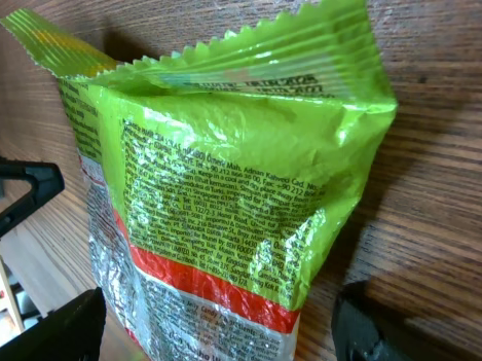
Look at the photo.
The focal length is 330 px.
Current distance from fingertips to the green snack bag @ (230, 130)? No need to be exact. ~5 cm
